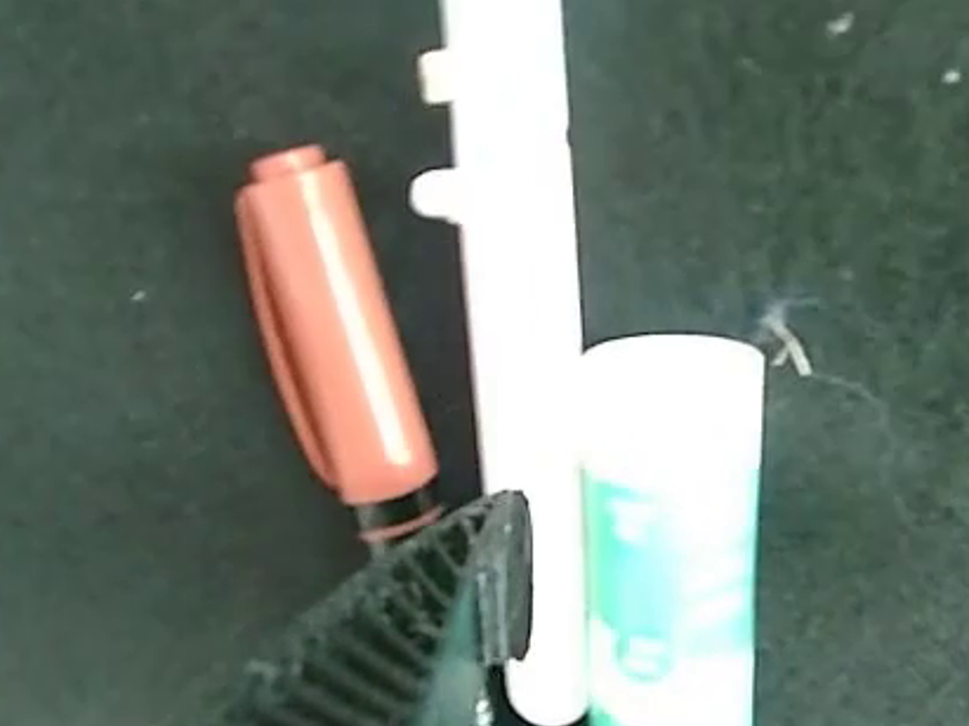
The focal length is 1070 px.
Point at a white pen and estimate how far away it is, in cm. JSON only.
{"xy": [508, 210], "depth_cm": 13.3}
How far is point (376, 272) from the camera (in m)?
0.151
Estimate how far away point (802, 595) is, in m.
0.157
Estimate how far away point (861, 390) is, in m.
0.150
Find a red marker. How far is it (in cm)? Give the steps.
Location: (333, 347)
Edge pixels: (269, 369), (398, 330)
Size in the image = √((398 − 269)² + (369 − 330)²) = 135 px
Physical size ≈ 2.0 cm
Depth = focal length × physical size ÷ size in the image = 1070 × 2.0 ÷ 135 = 15.9 cm
